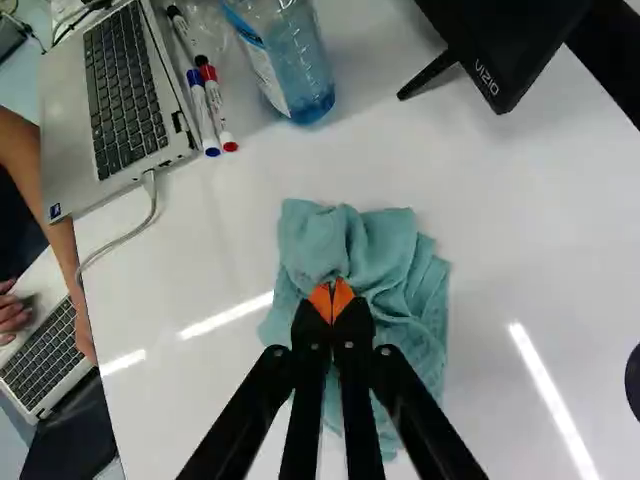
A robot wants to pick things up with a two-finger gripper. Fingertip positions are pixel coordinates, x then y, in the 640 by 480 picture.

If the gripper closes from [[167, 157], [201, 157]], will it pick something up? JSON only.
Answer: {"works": false, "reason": "misses"}

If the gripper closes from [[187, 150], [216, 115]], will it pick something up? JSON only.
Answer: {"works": true}

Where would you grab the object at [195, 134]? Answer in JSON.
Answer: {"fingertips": [[191, 148], [212, 117]]}

